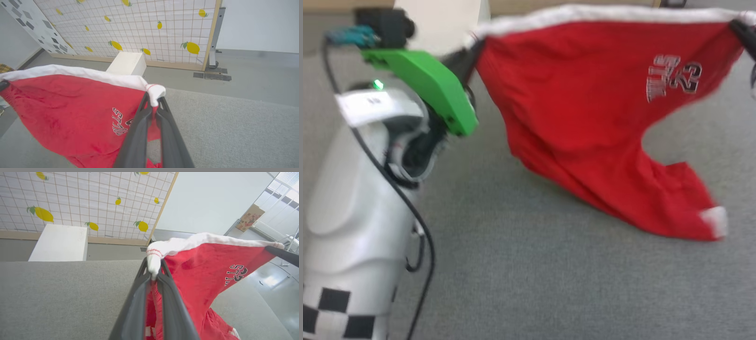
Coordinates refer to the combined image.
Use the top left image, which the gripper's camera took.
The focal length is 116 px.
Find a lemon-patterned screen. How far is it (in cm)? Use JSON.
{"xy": [151, 30], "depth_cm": 72.4}
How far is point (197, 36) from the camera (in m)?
0.661
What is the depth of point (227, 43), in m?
0.809
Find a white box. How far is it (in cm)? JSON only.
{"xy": [127, 64], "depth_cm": 85.2}
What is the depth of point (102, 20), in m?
0.776
